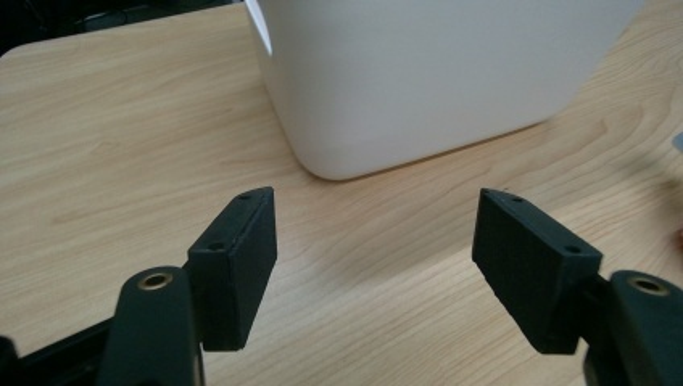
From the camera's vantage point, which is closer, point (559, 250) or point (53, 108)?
point (559, 250)

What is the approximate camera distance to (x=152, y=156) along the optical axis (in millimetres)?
272

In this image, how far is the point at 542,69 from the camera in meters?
0.236

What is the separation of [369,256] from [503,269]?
0.150m

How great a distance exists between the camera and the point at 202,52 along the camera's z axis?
0.353 m

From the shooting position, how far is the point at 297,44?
0.166 m

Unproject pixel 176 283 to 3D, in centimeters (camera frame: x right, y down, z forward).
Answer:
(-3.1, 1.7, 6.4)

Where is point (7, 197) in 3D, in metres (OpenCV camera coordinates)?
(-0.238, 0.003, 0.247)

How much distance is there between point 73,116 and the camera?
0.294 metres

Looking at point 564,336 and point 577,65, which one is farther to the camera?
point 577,65

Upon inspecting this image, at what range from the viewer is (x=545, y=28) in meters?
0.201

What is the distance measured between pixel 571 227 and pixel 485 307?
96 mm

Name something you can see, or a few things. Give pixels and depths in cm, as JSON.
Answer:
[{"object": "bin", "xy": [435, 73], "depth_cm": 19.7}]

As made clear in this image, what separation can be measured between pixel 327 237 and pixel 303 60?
0.386ft

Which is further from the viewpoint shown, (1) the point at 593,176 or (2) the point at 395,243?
(1) the point at 593,176

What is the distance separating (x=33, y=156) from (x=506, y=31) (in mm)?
344

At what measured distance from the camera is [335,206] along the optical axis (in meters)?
0.254

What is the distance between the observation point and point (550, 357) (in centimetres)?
20.0
